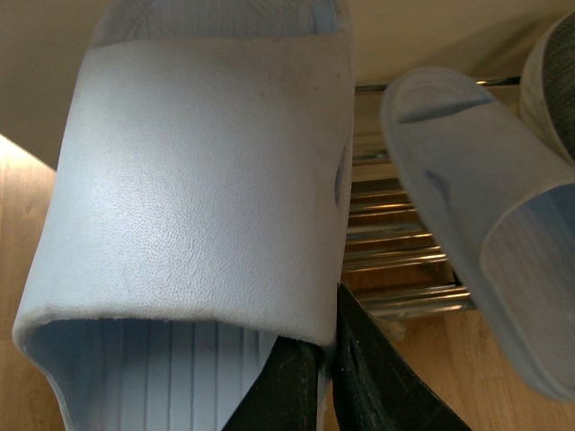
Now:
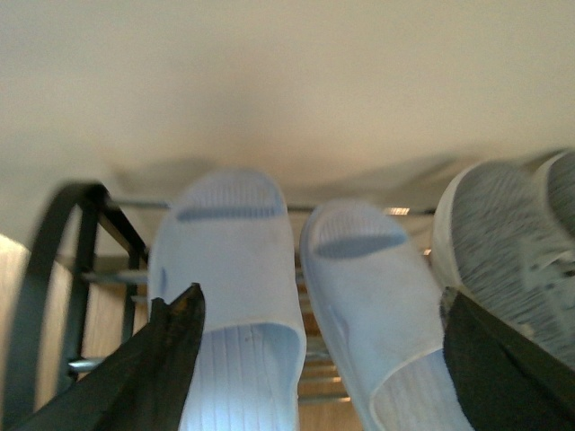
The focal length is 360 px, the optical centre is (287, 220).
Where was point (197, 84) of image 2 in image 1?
out of view
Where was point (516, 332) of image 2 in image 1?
on the gripper
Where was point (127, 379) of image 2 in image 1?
on the gripper
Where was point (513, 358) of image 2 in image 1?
on the gripper
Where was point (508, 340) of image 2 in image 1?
on the gripper
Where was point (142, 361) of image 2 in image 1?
on the gripper
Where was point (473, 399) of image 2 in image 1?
on the gripper
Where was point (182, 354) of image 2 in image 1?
on the gripper
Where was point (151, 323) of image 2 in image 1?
on the gripper
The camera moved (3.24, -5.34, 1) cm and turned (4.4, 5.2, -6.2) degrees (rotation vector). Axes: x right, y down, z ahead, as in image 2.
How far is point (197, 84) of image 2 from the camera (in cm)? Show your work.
Match in image 1: out of view, so can't triangulate
Depth by eye ~ 22.3 cm
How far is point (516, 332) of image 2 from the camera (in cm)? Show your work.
Match in image 1: it moves with the camera, so can't triangulate
Depth by eye ~ 7.9 cm
